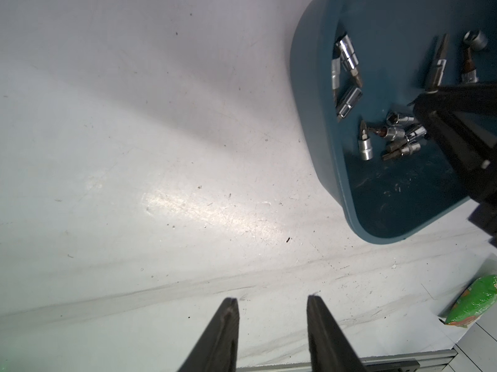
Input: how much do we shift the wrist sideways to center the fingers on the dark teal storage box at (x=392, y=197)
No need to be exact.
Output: Taken left-right from the claw, the dark teal storage box is located 5 inches right.
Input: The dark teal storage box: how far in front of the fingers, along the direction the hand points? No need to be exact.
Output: The along-axis distance from the fingertips to the dark teal storage box works out to 4 inches.
